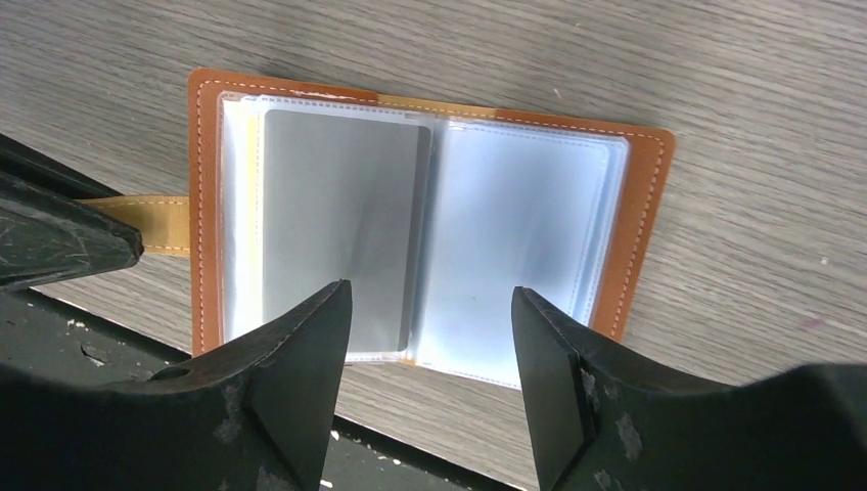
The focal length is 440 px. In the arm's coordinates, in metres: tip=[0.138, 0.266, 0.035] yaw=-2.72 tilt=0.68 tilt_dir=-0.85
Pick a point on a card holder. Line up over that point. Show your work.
Card holder: pixel (441, 202)
Going straight down, the gripper lands at: (437, 283)
Offset right in the image ~ 0.001 m
Offset up in the image ~ 0.030 m
Image right, in the arm's axes = (cos(yaw), sin(yaw)) = (cos(-2.72), sin(-2.72)) = (-0.912, -0.409)
Image up, in the arm's axes = (-sin(yaw), cos(yaw)) = (0.409, -0.912)
Move = offset right * image right + offset up * image up = 0.001 * (-0.912, -0.409) + 0.030 * (0.409, -0.912) = (0.011, -0.028) m
Target = tip + move = (0.138, 0.266) + (0.011, -0.028) = (0.149, 0.238) m
Length of the move = sqrt(0.011**2 + (-0.028)**2) = 0.030 m
Already lined up (within 0.02 m)? 0.030 >= 0.02, so no
